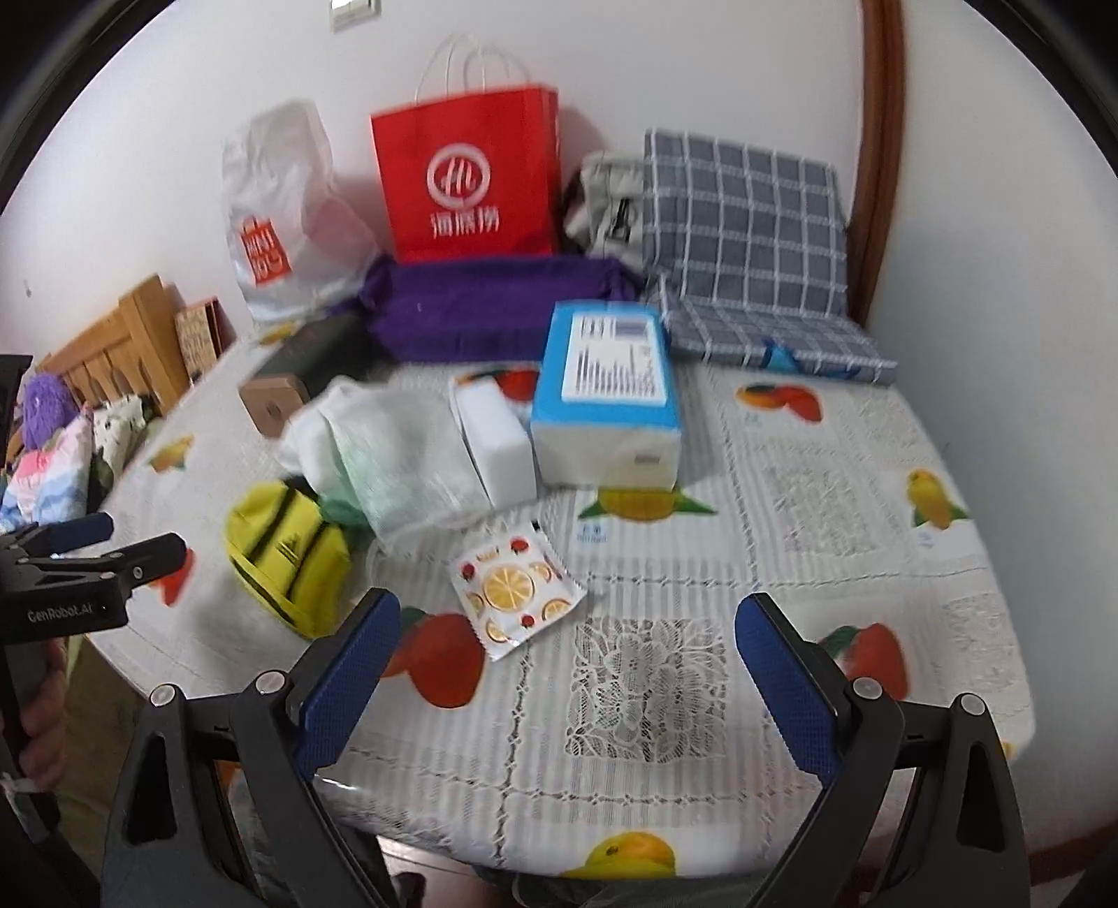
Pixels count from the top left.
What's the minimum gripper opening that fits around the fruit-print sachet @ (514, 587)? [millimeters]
61 mm
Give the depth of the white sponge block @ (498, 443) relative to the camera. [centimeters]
24.3 cm
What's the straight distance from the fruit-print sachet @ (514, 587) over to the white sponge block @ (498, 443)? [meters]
0.082 m
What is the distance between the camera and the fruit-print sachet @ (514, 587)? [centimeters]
22.9 cm
